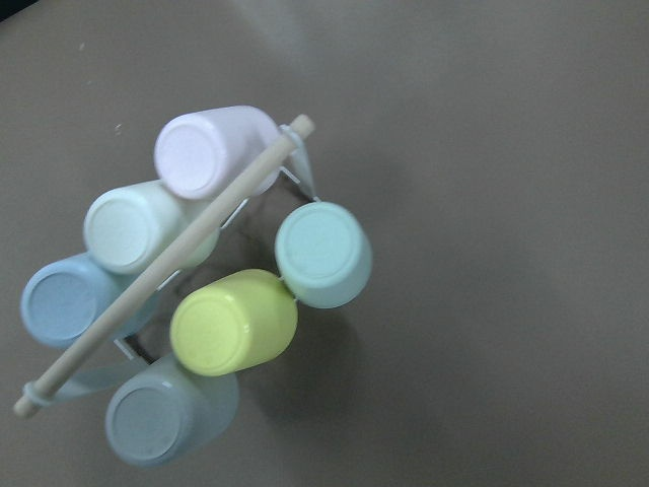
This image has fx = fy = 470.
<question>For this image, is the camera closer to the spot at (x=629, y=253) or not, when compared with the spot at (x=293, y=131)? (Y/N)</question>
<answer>N.</answer>
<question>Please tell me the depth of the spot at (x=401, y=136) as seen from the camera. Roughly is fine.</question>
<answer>Close to 48 centimeters.</answer>
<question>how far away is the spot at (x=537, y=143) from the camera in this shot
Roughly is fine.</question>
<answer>47 centimeters, roughly.</answer>
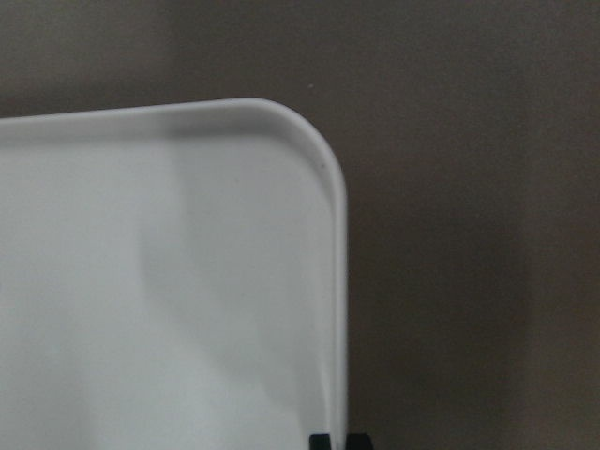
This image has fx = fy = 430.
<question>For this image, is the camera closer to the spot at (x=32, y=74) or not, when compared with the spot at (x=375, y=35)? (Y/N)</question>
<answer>N.</answer>
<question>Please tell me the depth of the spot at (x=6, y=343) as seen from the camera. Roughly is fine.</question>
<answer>Close to 21 centimeters.</answer>
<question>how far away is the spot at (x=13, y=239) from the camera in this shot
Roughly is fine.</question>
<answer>21 centimeters, roughly.</answer>
